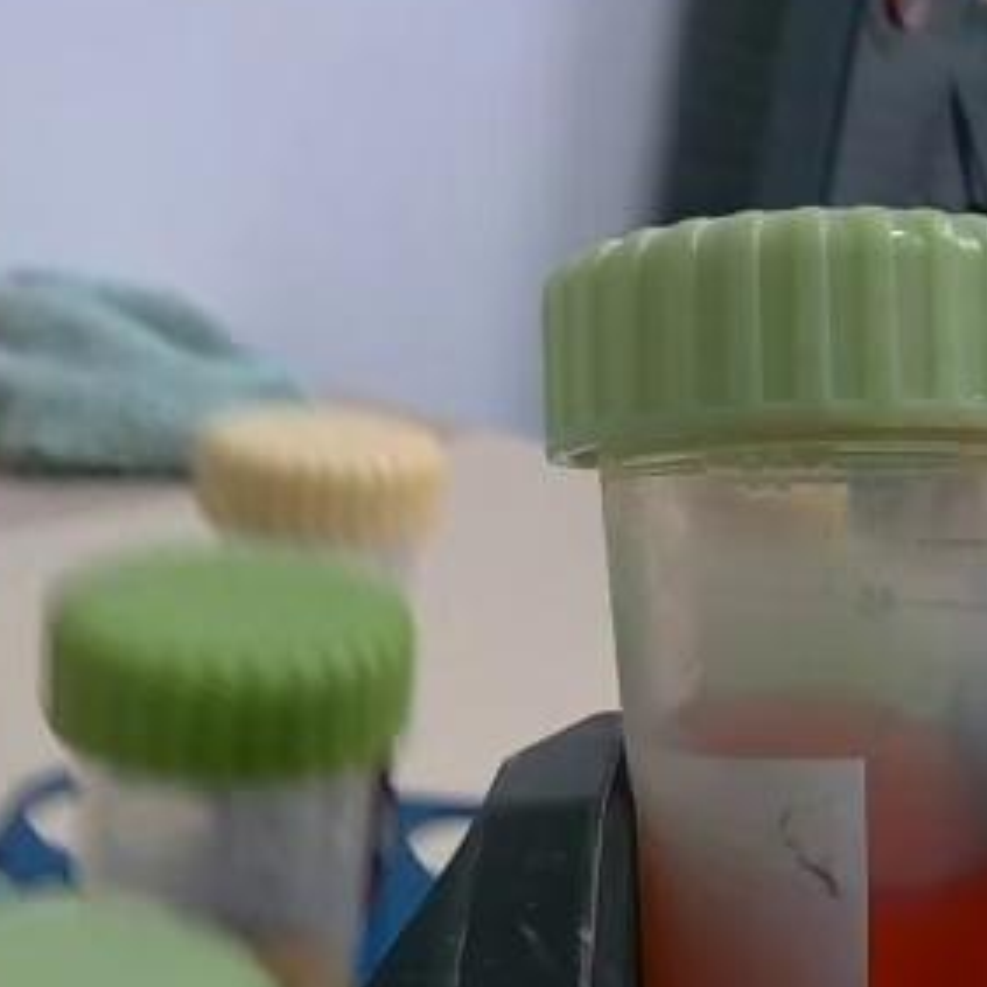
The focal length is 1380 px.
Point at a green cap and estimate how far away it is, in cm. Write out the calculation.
Position in the image: (806, 323)
Opposite edges: (810, 211), (816, 438)
Size in the image = √((816 - 810)² + (438 - 211)²) = 227 px
Real size ≈ 1.2 cm
Depth = focal length · real size / size in the image = 1380 · 1.2 / 227 = 7.3 cm
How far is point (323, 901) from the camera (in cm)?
13.8
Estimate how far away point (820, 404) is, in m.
0.072
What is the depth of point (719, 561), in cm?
7.8
